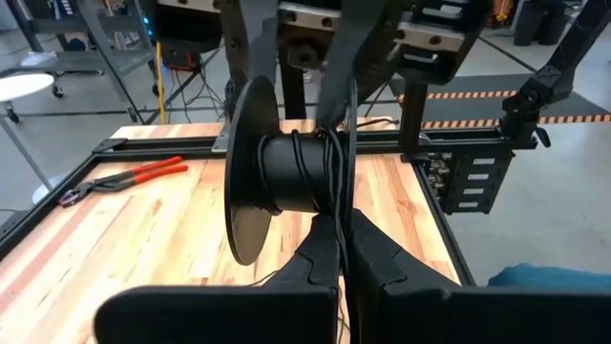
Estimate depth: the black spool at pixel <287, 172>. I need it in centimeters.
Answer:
The distance between the camera and the black spool at pixel <287, 172> comes out to 11.8cm.
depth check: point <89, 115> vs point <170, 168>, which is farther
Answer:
Of point <89, 115> and point <170, 168>, the camera is farther from point <89, 115>.
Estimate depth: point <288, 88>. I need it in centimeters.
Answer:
From the lens, point <288, 88> is about 109.8cm away.
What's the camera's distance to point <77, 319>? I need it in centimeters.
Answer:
The range from the camera to point <77, 319> is 42.8cm.
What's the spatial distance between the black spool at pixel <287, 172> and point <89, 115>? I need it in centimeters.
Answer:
Between the black spool at pixel <287, 172> and point <89, 115>, the distance is 347.7cm.
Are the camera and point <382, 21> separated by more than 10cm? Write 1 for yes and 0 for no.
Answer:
1
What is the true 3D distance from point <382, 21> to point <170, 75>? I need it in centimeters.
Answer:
In the real scene, point <382, 21> and point <170, 75> are separated by 381.1cm, point to point.
